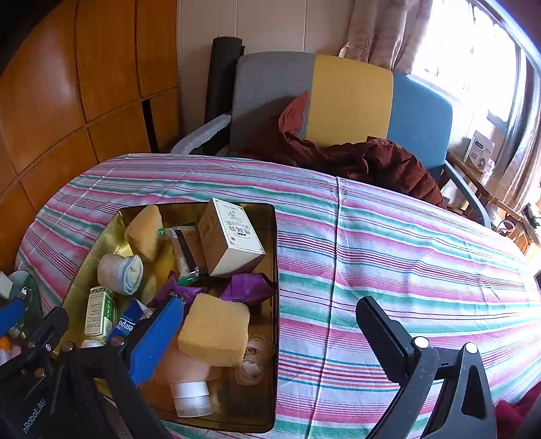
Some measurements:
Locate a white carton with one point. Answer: (x=232, y=241)
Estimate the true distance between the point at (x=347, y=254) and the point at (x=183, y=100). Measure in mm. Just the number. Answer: 1444
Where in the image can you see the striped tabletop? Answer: (x=406, y=257)
